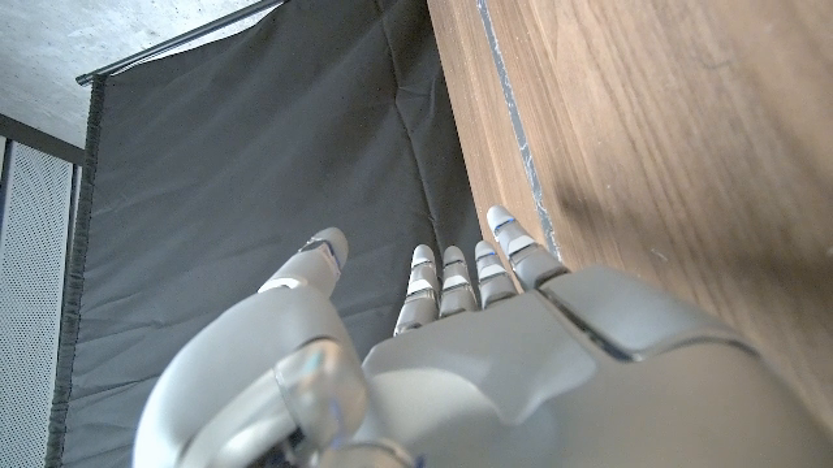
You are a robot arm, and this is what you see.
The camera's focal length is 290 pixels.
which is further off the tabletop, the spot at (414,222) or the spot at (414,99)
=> spot at (414,222)
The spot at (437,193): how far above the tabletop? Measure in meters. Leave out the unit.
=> 0.059
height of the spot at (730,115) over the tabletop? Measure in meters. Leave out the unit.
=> 0.000
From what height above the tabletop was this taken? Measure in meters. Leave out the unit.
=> 0.099
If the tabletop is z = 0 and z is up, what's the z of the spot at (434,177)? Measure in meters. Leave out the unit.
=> 0.059
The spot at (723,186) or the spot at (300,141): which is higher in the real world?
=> spot at (300,141)
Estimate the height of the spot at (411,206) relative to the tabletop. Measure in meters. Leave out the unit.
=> 0.112
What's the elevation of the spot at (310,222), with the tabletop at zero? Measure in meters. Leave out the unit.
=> 0.312
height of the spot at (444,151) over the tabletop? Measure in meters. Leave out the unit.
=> 0.030
